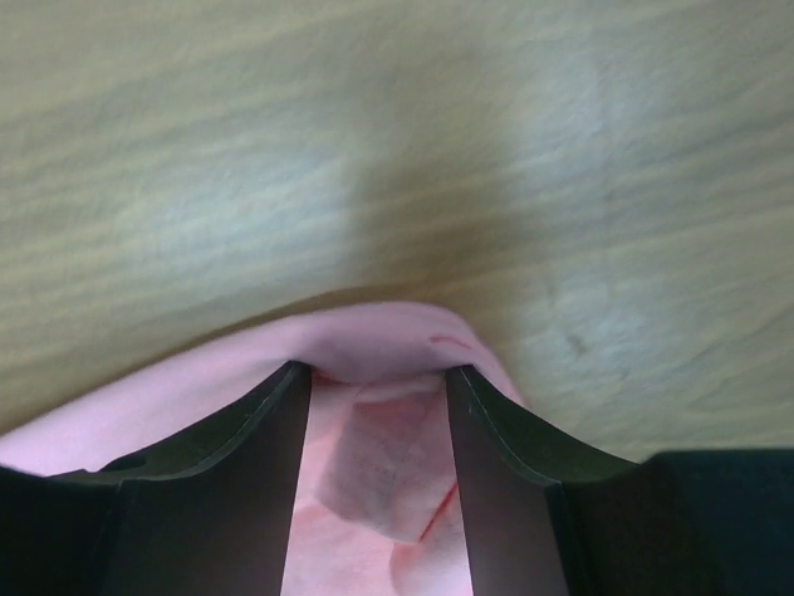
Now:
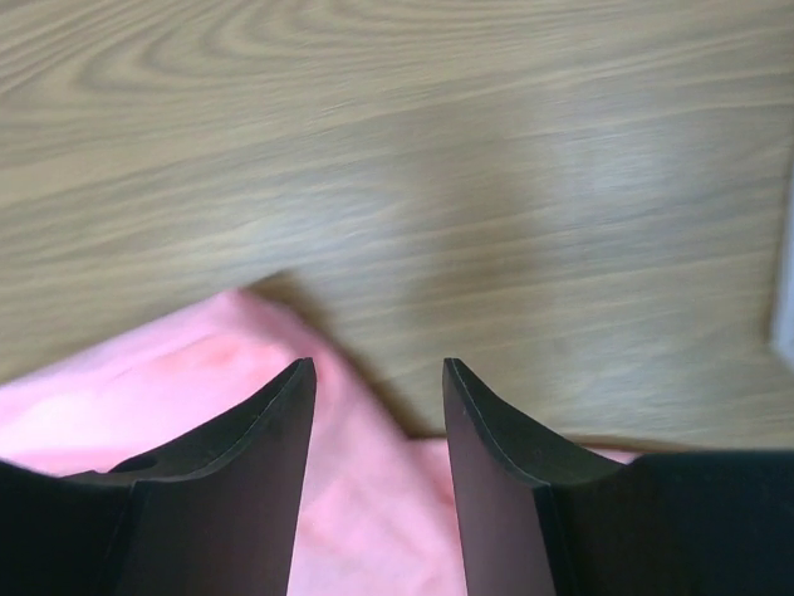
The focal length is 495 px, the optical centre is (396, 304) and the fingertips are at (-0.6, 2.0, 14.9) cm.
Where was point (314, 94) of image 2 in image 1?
[194, 5]
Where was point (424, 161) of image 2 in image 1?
[366, 97]
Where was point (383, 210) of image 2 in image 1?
[317, 173]
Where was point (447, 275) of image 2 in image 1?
[417, 260]
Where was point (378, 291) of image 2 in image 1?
[324, 288]
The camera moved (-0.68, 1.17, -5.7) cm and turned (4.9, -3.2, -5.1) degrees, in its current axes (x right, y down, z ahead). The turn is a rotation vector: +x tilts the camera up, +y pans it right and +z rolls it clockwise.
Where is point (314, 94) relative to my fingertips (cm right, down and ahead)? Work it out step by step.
In image 1: (194, 5)
Lens distortion: small
Without the rotation = (194, 5) rotated by (-4.9, 3.2, 5.1) degrees = (258, 51)
Disparity in x = 258 - 314 = -56 px
Pixels from centre = 258 - 396 = -138 px
Depth = (focal length × move right - pixels from centre × move ahead) / disparity = (495 × (-0.68) - (-138) × (-5.7)) / (-56) = (-336.6 - 786.6) / (-56) = -1123.2 / (-56) = 20.1 cm
Right of the camera = (x - centre x) × depth / focal length = (314 - 396) × 20.1 / 495 = -3.3 cm
Down from the camera = (y - centre y) × depth / focal length = (94 - 304) × 20.1 / 495 = -8.5 cm
Offset = (right, down, depth) - fingertips = (-3.3, -8.5, 20.1) - (-0.6, 2.0, 14.9) = (-2.7, -10.5, 5.2) cm
Between the fingers? no
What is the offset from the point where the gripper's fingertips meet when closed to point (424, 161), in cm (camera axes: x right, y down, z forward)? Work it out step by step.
In image 1: (366, 97)
Lens distortion: small
Without the rotation = (366, 97) rotated by (-4.9, 3.2, 5.1) degrees = (410, 145)
Disparity in y = 145 - 161 = -16 px
Pixels from centre = 145 - 304 = -159 px
Depth = (focal length × move down - pixels from centre × move ahead) / disparity = (495 × 1.17 - (-159) × (-5.7)) / (-16) = (579.15 - 906.3) / (-16) = -327.15 / (-16) = 20.4 cm
Right of the camera = (x - centre x) × depth / focal length = (424 - 396) × 20.4 / 495 = 1.2 cm
Down from the camera = (y - centre y) × depth / focal length = (161 - 304) × 20.4 / 495 = -5.9 cm
Offset = (right, down, depth) - fingertips = (1.2, -5.9, 20.4) - (-0.6, 2.0, 14.9) = (1.8, -7.9, 5.5) cm
Between the fingers? no
